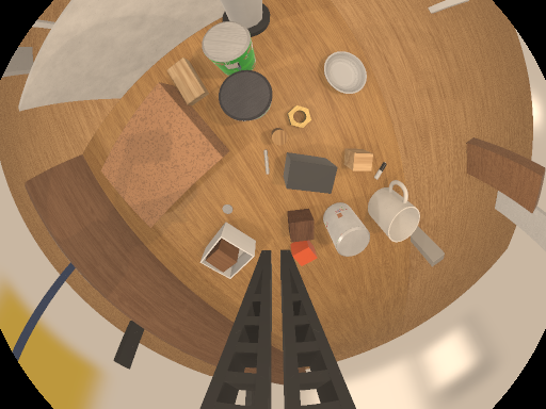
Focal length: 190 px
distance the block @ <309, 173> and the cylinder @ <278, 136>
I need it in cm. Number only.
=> 8.0
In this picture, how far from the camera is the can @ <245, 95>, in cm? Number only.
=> 21.6
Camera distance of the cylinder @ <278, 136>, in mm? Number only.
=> 292
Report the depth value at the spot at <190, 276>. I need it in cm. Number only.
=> 52.1
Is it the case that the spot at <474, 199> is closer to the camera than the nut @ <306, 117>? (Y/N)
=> N
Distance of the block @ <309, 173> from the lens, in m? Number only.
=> 0.309
